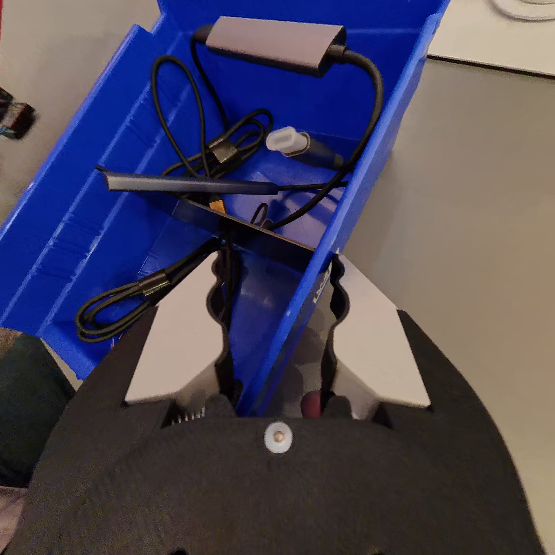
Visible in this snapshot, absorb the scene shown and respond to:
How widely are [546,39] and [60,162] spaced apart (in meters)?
0.38

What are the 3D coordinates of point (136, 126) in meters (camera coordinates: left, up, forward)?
(0.118, 0.127, 0.196)

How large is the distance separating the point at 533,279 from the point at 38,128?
720 millimetres

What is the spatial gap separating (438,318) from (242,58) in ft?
0.68

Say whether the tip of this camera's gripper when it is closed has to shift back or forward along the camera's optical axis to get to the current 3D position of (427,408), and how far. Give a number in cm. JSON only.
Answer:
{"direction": "back", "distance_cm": 9.3}

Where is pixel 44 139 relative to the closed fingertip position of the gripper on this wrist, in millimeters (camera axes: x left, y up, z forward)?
(406, 226, 254)

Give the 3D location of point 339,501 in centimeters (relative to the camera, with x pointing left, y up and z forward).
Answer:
(-1.1, -4.0, 4.1)

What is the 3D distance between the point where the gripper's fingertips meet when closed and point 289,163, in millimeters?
119

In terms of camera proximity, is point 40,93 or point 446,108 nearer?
point 446,108

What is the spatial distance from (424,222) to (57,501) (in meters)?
0.22

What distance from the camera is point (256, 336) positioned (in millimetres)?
191

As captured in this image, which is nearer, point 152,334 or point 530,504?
point 152,334

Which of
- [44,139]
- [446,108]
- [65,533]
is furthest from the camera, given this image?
[44,139]

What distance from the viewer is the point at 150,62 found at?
0.19 metres

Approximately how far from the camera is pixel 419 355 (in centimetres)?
7.2

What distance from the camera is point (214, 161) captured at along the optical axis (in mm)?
224

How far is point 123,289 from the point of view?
7.45 inches

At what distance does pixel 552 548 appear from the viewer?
11.9cm

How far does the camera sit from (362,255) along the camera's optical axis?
186 millimetres

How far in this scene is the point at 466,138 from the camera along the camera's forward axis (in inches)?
7.24

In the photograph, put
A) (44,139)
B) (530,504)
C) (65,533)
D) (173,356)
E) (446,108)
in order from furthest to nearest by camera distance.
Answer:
(44,139)
(446,108)
(530,504)
(173,356)
(65,533)

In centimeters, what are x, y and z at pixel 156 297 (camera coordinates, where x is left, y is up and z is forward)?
(9.7, -1.6, 18.6)

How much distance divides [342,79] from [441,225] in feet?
0.42

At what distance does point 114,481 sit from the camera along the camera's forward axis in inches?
1.70

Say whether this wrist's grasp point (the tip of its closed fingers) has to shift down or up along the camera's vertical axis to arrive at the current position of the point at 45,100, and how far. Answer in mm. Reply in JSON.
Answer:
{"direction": "up", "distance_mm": 323}

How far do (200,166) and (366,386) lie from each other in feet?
0.77

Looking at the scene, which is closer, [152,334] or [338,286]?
[152,334]
